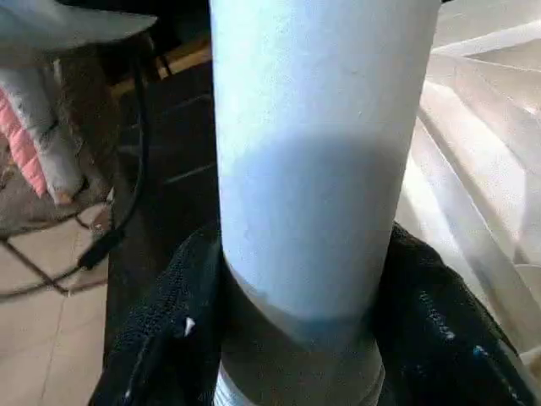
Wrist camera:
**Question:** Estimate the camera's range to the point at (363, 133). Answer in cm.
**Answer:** It's 6.1 centimetres away.

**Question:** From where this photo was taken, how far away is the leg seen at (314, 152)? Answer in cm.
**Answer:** 6.1 centimetres or so.

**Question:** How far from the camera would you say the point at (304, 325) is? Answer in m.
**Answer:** Looks like 0.076 metres.

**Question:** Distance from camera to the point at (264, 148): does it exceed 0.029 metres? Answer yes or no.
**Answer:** Yes.

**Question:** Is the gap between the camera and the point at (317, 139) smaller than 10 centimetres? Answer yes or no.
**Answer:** Yes.

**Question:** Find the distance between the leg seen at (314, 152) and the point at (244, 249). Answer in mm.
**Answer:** About 27 millimetres.

